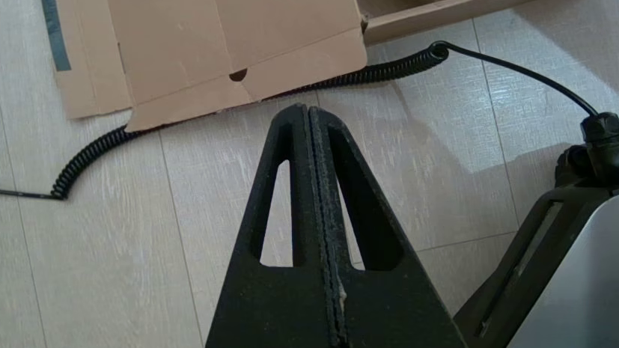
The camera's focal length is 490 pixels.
(1) Which lies at the greater depth: the spot at column 453, row 3 or the spot at column 522, row 148? Return JSON.
Solution: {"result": "spot at column 522, row 148"}
(2) I want to know how far the spot at column 566, row 201 is from the camera. (in mm) A rough figure will do. Return JSON.
Solution: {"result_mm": 405}
(3) What is the distance between the camera and the spot at column 202, row 316? (in mm) A rough figure will do. Return JSON.
Solution: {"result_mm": 647}
(4) The spot at column 102, row 103 — depth? (in mm) A rough figure will do. Return JSON.
Solution: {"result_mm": 631}
(5) How far is the spot at column 102, row 103 from the spot at column 522, row 148? (in mm) A rough figure will do. Return JSON.
Solution: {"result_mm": 547}
